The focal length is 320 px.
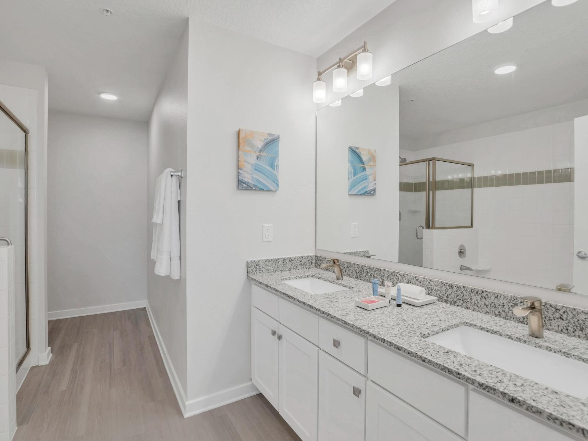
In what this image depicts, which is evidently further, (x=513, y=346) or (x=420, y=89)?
(x=420, y=89)

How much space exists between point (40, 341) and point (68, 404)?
0.84 m

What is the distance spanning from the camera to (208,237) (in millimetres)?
2020

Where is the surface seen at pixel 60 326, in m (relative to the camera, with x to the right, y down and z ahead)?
(-2.60, 1.17, 3.52)

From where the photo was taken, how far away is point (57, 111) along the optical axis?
373cm

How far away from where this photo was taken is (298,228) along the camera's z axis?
7.80 feet

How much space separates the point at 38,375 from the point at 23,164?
5.41ft

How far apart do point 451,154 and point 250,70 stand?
1.41 meters

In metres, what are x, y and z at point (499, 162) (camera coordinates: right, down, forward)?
(0.87, -0.24, 1.35)

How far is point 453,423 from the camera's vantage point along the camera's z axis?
89 centimetres

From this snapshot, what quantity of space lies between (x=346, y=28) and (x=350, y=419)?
2.19 meters

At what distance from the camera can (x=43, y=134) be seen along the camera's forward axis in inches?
105

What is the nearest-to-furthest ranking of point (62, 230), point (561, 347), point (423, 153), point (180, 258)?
point (561, 347), point (423, 153), point (180, 258), point (62, 230)

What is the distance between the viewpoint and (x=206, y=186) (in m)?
2.00

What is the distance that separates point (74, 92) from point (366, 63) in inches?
114

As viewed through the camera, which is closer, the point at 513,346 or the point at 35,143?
the point at 513,346

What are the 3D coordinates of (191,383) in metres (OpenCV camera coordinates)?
(-0.64, 1.02, 1.99)

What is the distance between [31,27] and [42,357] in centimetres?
249

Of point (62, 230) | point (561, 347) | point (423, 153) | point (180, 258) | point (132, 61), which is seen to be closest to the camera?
point (561, 347)

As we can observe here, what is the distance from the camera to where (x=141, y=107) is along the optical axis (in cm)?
360

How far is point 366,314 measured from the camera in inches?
52.9

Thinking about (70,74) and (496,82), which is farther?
(70,74)

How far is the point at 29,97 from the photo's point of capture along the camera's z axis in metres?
2.58
